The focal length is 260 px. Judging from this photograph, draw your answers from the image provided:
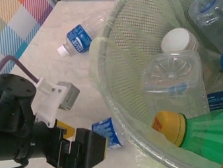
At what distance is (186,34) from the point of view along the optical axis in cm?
31.3

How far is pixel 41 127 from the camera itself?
0.385m

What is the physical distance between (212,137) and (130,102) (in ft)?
0.233

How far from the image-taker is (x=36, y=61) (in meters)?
0.763

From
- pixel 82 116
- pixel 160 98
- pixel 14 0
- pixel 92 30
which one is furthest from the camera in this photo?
pixel 14 0

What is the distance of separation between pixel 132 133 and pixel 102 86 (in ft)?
0.175

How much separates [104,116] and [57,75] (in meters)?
0.204

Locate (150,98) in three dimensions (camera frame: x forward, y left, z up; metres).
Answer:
(0.252, -0.036, -0.014)

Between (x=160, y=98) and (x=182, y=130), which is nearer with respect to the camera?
(x=182, y=130)

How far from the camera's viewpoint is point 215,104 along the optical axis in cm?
30.9

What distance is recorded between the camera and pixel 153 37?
31.5cm

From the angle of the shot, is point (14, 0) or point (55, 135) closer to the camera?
point (55, 135)

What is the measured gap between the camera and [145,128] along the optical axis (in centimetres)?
19.6

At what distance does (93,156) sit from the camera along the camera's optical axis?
1.307 feet

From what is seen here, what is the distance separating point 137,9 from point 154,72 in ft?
0.259

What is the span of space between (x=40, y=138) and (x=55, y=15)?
56.9 centimetres

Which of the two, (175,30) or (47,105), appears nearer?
(175,30)

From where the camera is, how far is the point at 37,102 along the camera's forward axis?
0.404 m

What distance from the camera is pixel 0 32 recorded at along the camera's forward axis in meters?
0.799

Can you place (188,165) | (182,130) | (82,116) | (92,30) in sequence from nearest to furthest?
(188,165) < (182,130) < (82,116) < (92,30)

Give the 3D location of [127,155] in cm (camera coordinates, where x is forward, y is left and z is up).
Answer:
(49.6, -2.9, -13.2)

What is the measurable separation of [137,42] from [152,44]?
3.0 cm

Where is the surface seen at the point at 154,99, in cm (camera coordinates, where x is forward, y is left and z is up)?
(25.0, -3.9, -1.4)
